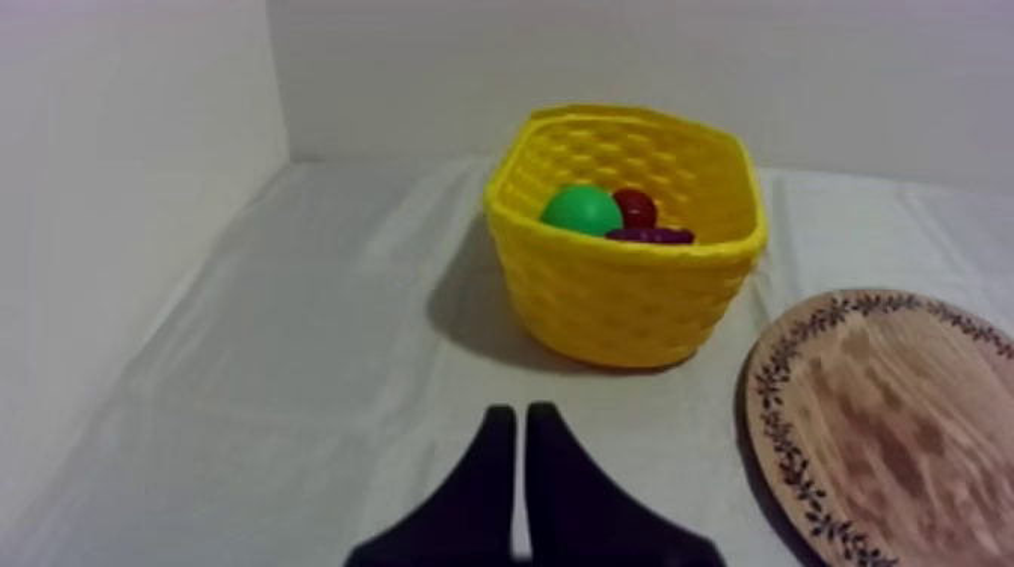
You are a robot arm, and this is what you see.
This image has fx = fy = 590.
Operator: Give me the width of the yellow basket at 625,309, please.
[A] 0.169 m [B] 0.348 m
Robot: A
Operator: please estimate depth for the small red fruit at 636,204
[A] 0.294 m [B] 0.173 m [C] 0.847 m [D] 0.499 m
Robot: D
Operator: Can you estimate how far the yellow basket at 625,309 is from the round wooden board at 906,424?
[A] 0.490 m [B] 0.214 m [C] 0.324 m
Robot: B
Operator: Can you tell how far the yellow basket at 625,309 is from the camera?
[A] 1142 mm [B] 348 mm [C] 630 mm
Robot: B
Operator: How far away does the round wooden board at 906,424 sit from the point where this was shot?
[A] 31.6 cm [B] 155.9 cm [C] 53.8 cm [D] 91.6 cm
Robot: A
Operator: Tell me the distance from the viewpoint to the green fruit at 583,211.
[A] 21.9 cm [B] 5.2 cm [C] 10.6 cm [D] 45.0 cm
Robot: D
